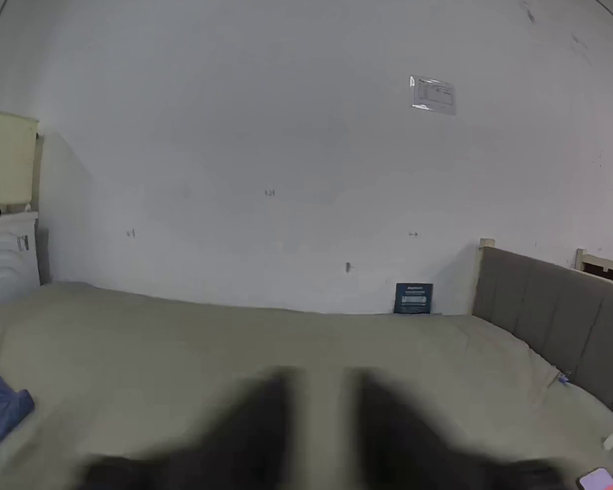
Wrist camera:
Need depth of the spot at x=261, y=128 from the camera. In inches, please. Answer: around 42.4 in
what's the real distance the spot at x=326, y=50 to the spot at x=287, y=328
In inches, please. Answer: around 45.1 in
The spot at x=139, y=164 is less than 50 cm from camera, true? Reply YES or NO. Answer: NO
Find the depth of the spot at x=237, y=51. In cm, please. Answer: around 102.3 cm
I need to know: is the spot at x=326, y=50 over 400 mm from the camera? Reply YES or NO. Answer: YES
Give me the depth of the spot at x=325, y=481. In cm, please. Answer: around 33.8 cm
